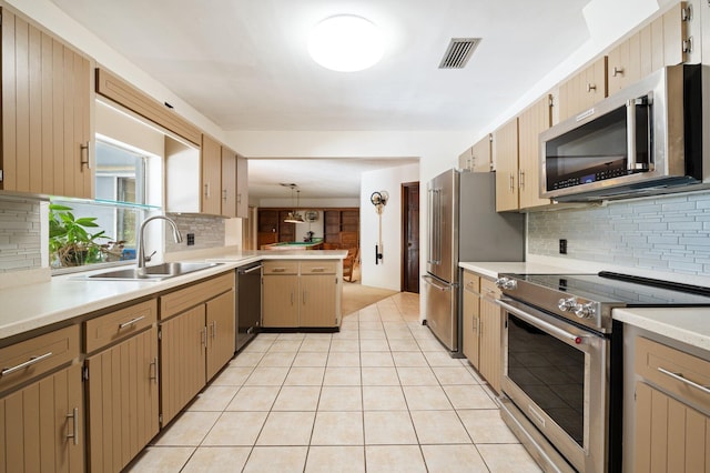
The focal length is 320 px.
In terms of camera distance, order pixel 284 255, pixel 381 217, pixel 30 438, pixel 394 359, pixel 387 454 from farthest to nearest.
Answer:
pixel 381 217
pixel 284 255
pixel 394 359
pixel 387 454
pixel 30 438

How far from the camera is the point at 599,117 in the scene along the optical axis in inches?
59.6

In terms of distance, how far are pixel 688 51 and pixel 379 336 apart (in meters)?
3.13

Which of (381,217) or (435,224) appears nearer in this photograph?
(435,224)

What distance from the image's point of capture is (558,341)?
1.47 meters

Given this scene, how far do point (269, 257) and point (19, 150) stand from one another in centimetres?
242

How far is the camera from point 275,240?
11.4 metres

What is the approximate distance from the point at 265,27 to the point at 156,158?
5.20 ft

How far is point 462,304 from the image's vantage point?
9.47ft

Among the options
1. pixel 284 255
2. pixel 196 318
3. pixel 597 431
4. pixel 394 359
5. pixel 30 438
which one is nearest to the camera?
pixel 30 438

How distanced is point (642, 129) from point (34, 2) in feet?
9.83

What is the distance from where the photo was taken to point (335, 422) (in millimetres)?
1952

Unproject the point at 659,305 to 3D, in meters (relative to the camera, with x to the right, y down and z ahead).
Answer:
(1.09, 0.25, 1.17)

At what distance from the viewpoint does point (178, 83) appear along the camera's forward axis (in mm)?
2770

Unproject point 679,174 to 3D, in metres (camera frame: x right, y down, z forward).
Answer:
(1.20, -0.23, 1.20)

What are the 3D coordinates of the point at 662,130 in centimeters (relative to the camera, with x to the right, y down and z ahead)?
(116, -40, 123)

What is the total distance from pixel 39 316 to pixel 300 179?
21.8 feet

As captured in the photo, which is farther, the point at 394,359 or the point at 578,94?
the point at 394,359

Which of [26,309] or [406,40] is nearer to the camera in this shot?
[26,309]

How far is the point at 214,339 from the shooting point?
243 centimetres

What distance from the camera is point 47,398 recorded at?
1.07 m

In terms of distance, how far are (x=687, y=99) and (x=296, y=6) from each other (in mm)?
1852

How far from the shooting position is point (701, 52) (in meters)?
1.19
